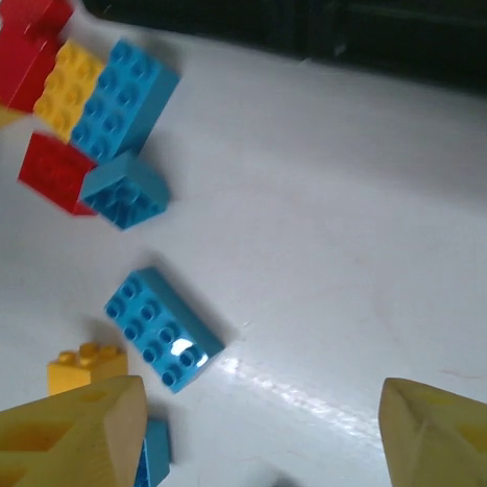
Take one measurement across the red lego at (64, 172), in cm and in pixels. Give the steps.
Physical size: about 3.3 cm
Endpoints: (48, 198), (78, 151)
Size in the image = sqrt((78 - 48)^2 + (198 - 151)^2) = 56 px
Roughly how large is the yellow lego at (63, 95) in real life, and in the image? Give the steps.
Physical size: about 4.6 cm
Endpoints: (49, 125), (86, 51)
Size in the image = sqrt((86 - 49)^2 + (125 - 51)^2) = 83 px
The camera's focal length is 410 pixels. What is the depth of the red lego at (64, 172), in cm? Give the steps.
Depth = focal length * physical size / size in the image = 410 * 3.3 / 56 = 24.2 cm
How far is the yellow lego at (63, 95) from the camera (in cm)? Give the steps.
Depth = focal length * physical size / size in the image = 410 * 4.6 / 83 = 22.7 cm
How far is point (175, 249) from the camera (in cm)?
23.3
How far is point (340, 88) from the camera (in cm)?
19.4
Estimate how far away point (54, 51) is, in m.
0.228
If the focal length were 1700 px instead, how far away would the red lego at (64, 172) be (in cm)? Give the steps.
Depth = focal length * physical size / size in the image = 1700 * 3.3 / 56 = 100.2 cm
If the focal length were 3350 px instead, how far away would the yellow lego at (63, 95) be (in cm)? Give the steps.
Depth = focal length * physical size / size in the image = 3350 * 4.6 / 83 = 185.7 cm
